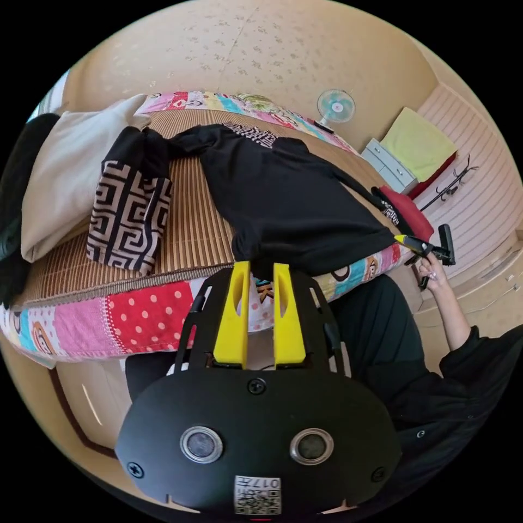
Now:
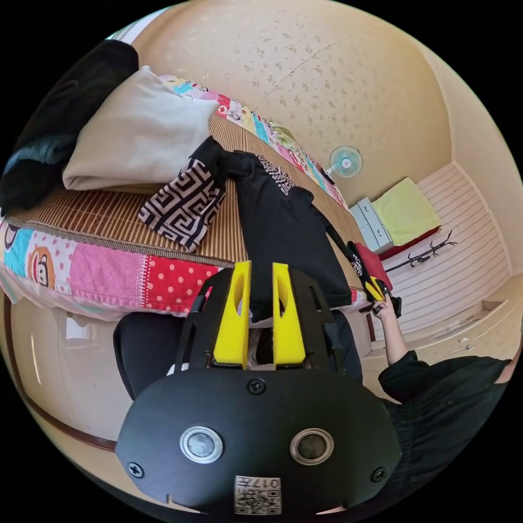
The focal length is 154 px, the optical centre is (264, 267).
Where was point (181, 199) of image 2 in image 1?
[115, 215]
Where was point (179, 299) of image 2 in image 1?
[154, 337]
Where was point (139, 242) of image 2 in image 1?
[96, 284]
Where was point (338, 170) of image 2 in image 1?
[332, 117]
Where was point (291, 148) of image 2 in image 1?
[271, 110]
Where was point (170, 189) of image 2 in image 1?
[97, 210]
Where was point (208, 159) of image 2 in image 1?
[122, 153]
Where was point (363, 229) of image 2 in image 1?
[381, 172]
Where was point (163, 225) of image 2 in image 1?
[112, 254]
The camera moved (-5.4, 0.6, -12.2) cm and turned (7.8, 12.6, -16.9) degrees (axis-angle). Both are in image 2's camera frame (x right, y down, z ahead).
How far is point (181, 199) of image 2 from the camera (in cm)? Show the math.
Same point in image 1: (115, 215)
Lens distortion: too large to triangulate
Depth by eye ≈ 22.9 cm
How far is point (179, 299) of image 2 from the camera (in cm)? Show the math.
Same point in image 1: (154, 337)
Lens distortion: too large to triangulate
Depth by eye ≈ 23.2 cm
